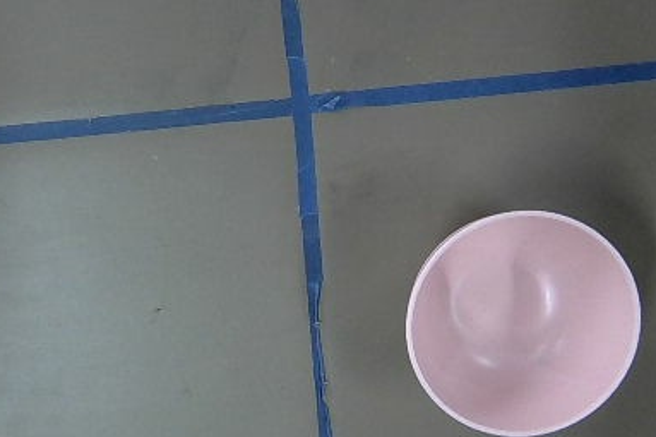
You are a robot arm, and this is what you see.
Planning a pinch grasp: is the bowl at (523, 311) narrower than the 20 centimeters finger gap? yes
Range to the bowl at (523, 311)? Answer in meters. 0.458 meters
